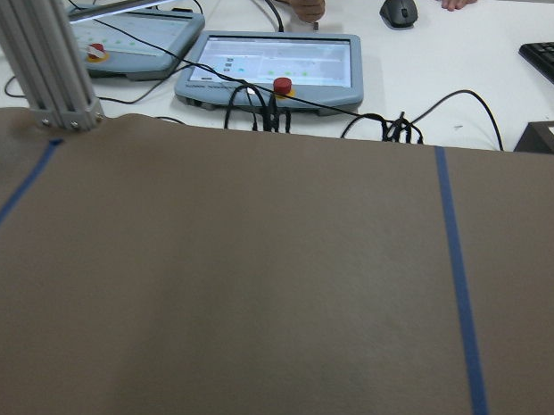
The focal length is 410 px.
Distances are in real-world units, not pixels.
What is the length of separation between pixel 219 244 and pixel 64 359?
0.451 feet

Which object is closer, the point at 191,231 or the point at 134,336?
the point at 134,336

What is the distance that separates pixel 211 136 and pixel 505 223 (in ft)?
0.98

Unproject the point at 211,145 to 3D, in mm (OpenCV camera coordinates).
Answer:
(-69, -66, 435)

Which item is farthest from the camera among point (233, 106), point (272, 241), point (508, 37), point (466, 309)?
point (508, 37)

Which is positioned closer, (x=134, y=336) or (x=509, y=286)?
(x=134, y=336)

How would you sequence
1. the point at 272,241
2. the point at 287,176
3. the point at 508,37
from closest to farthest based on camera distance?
the point at 272,241, the point at 287,176, the point at 508,37

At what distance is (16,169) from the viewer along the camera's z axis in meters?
0.41

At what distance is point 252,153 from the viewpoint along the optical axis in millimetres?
427

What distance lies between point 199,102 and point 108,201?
1.027 ft

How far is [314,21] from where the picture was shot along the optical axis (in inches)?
32.57

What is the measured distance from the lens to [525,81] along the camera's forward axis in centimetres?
71.3

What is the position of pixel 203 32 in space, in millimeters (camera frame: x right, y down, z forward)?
(-137, -328, 771)

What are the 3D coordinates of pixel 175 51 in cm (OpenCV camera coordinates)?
(-17.8, -27.3, 72.0)

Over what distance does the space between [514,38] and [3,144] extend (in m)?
0.90

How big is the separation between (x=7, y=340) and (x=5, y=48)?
0.27 m

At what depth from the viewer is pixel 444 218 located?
36.8 cm

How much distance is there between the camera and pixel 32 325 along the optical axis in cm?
30.0

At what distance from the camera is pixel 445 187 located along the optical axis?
0.39m

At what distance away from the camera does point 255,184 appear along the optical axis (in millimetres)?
397

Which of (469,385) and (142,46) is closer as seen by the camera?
(469,385)

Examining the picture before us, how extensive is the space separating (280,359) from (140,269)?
133 mm

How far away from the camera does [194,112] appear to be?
64.5 centimetres
